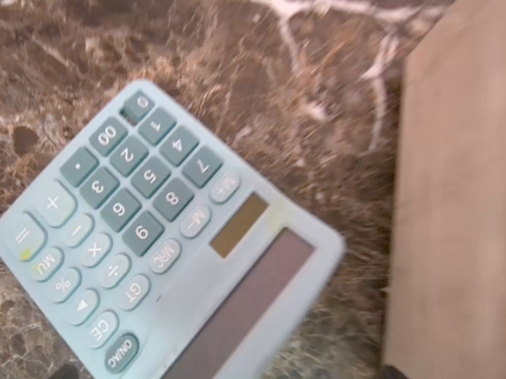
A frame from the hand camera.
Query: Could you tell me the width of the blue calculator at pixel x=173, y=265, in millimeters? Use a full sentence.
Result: The blue calculator at pixel x=173, y=265 is approximately 136 mm in width.
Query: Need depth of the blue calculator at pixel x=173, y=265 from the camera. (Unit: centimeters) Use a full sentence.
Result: From the lens, the blue calculator at pixel x=173, y=265 is about 14.1 cm away.
